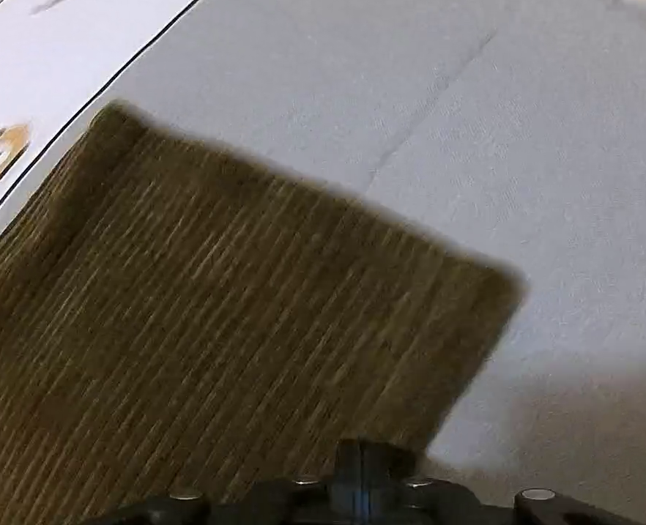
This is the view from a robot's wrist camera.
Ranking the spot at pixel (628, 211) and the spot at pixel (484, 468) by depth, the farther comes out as the spot at pixel (628, 211).
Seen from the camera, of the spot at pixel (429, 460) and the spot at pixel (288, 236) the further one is the spot at pixel (288, 236).
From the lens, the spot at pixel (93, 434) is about 19.0 centimeters away.
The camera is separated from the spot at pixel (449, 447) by 16.3 centimeters.
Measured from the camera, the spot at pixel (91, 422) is 19.3 centimeters away.
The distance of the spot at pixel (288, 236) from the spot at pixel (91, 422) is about 10.7 centimeters.
